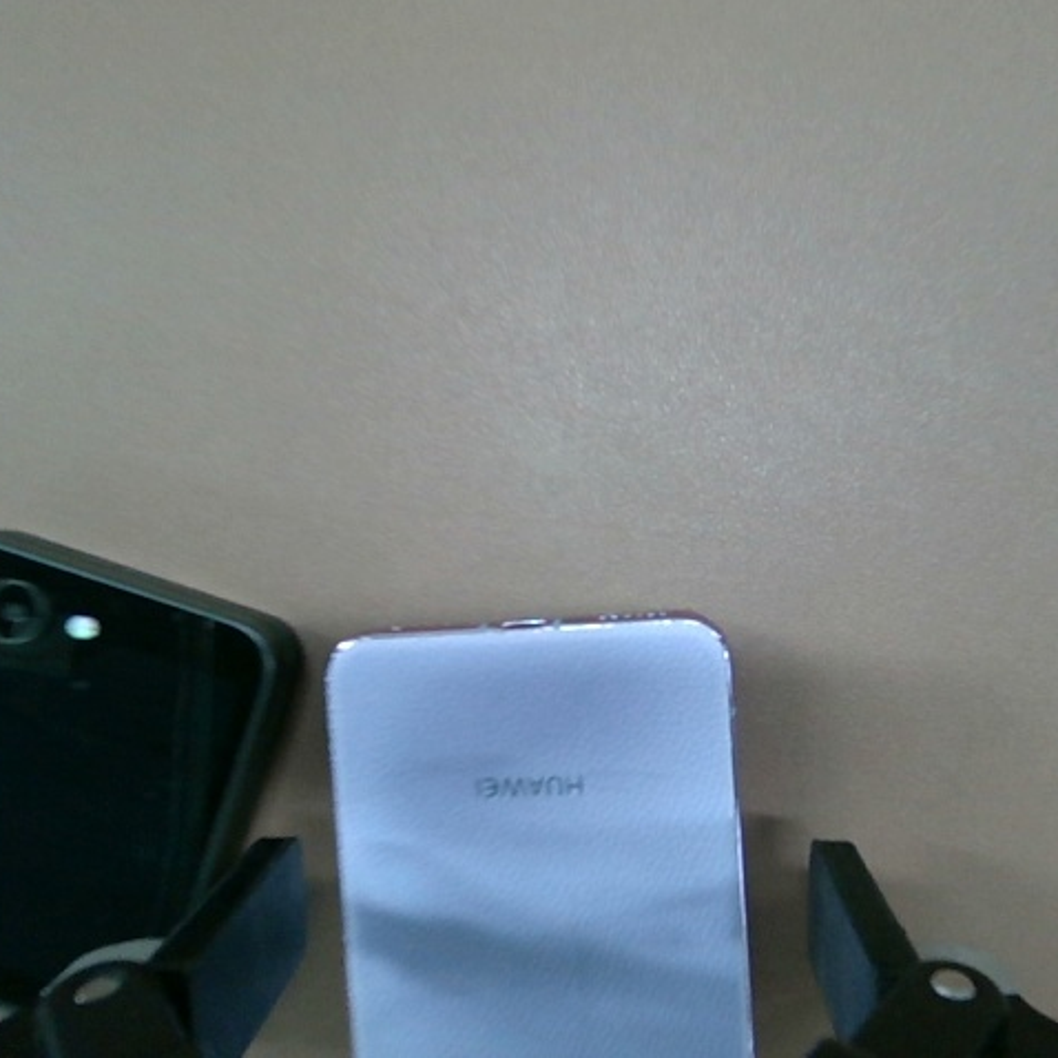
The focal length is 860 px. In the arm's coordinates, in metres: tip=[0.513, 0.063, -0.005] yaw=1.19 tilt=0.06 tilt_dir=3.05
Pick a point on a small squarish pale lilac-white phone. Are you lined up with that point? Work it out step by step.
Small squarish pale lilac-white phone: at (538, 837)
Where the gripper would land: (557, 860)
Error right in the image ≈ 0.000 m
Error up in the image ≈ 0.012 m
Image right, in the arm's axes = (cos(yaw), sin(yaw)) = (cos(1.19), sin(1.19)) = (0.372, 0.928)
Image up, in the arm's axes = (-sin(yaw), cos(yaw)) = (-0.928, 0.372)
Move = error right · image right + error up · image up = 0.000 · (0.372, 0.928) + 0.012 · (-0.928, 0.372) = (-0.011, 0.004) m
Goal = tip + move = (0.513, 0.063) + (-0.011, 0.004) = (0.502, 0.067) m
Length of the move = √((-0.011)² + 0.004²) = 0.012 m
Lined up (within 0.02 m)? 0.012 < 0.02, so yes
